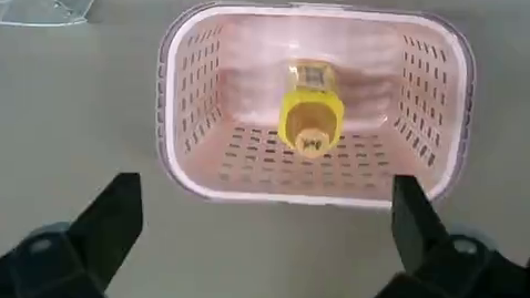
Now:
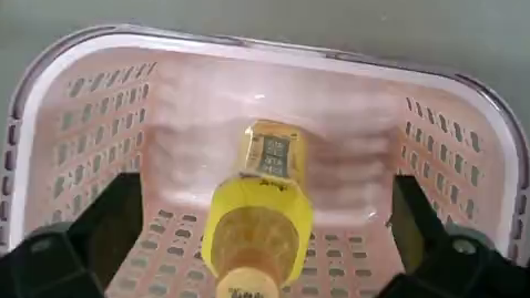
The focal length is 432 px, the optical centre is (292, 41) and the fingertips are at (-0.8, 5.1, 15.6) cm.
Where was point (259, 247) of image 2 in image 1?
[315, 120]
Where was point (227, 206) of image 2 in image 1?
[292, 103]
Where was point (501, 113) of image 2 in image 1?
[455, 36]
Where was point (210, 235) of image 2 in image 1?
[283, 120]
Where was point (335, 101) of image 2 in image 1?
[352, 40]
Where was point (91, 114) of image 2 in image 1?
[194, 60]
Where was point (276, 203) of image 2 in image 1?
[320, 99]
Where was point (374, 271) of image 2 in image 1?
[388, 154]
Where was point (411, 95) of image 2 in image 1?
[405, 32]
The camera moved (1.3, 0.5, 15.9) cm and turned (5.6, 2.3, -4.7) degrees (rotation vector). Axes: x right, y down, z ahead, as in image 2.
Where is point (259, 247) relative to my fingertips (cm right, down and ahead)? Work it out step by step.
In image 1: (315, 120)
Lens distortion: small
Corrected for the turn = (315, 120) rotated by (-5.6, -2.3, 4.7) degrees = (290, 165)
Parallax in y = 165 − 247 = -82 px
Pixels from centre = 165 − 41 = 124 px
Depth = (focal length × move down − pixels from centre × move ahead) ÷ parallax = (432 × 0.5 − 124 × 15.9) ÷ (-82) = (216 − 1971.6) ÷ (-82) = -1755.6 ÷ (-82) = 21.4 cm
Right of the camera = (x − centre x) × depth ÷ focal length = (259 − 292) × 21.4 ÷ 432 = -1.6 cm
Down from the camera = (y − centre y) × depth ÷ focal length = (247 − 41) × 21.4 ÷ 432 = 10.2 cm
Offset = (right, down, depth) − fingertips = (-1.6, 10.2, 21.4) − (-0.8, 5.1, 15.6) = (-0.8, 5.1, 5.8) cm
Between the fingers? no
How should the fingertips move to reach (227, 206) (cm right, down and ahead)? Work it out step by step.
In image 1: (292, 103)
Lens distortion: small
Corrected for the turn = (292, 103) rotated by (-5.6, -2.3, 4.7) degrees = (268, 146)
Parallax in y = 146 − 206 = -60 px
Pixels from centre = 146 − 41 = 105 px
Depth = (focal length × move down − pixels from centre × move ahead) ÷ parallax = (432 × 0.5 − 105 × 15.9) ÷ (-60) = (216 − 1669.5) ÷ (-60) = -1453.5 ÷ (-60) = 24.2 cm
Right of the camera = (x − centre x) × depth ÷ focal length = (227 − 292) × 24.2 ÷ 432 = -3.6 cm
Down from the camera = (y − centre y) × depth ÷ focal length = (206 − 41) × 24.2 ÷ 432 = 9.2 cm
Offset = (right, down, depth) − fingertips = (-3.6, 9.2, 24.2) − (-0.8, 5.1, 15.6) = (-2.8, 4.1, 8.6) cm
Between the fingers? no
